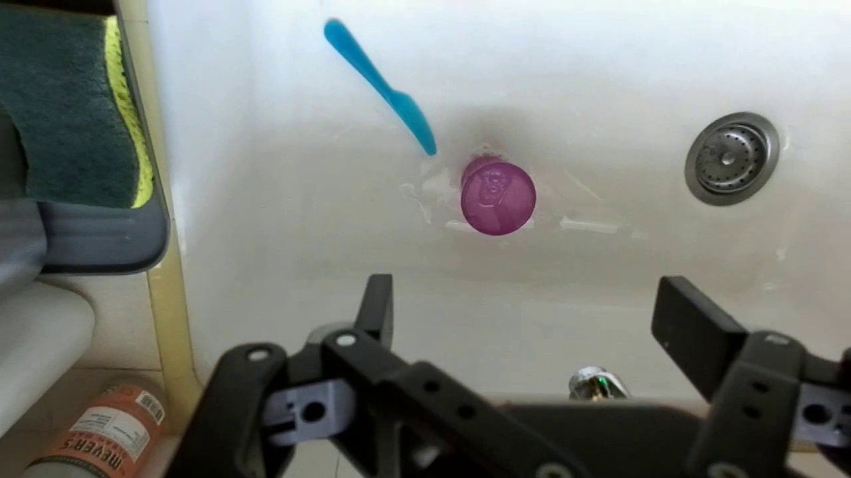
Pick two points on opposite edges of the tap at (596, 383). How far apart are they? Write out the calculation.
Real span ≈ 2.5 cm
Opposite edges: (569, 383), (622, 383)
Span in the image = 622 − 569 = 53 px
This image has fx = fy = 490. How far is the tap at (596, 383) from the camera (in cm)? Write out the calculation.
Distance from the camera = focal length × real span ÷ span in the image = 490 × 2.5 ÷ 53 = 23.1 cm
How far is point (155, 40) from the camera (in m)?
0.36
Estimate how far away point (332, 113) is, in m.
0.53
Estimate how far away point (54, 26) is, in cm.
27.1
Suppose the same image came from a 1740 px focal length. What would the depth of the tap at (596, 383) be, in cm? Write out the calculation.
Distance from the camera = focal length × real span ÷ span in the image = 1740 × 2.5 ÷ 53 = 82.1 cm
